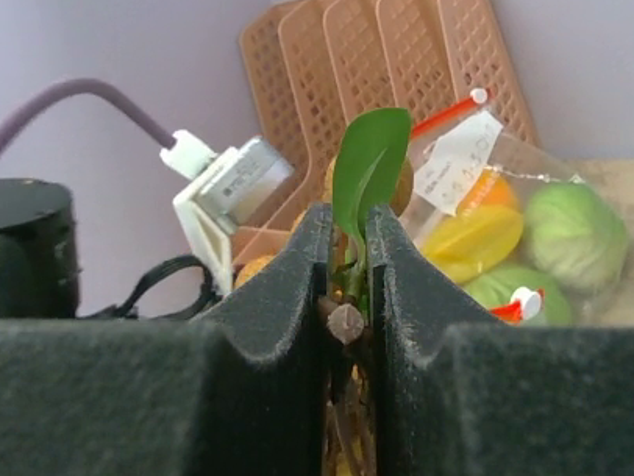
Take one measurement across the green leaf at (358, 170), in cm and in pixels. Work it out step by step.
Real span ≈ 1.6 cm
Edges: (336, 163), (396, 182)
Span in pixels = √((396 − 336)² + (182 − 163)²) = 63 px
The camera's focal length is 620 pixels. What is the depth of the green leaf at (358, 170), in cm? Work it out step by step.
Distance = focal length × real span ÷ span in pixels = 620 × 1.6 ÷ 63 = 15.7 cm
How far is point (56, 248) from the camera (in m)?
0.224
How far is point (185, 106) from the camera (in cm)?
77.3
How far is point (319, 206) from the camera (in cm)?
14.3
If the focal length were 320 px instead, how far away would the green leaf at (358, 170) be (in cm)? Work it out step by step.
Distance = focal length × real span ÷ span in pixels = 320 × 1.6 ÷ 63 = 8.1 cm
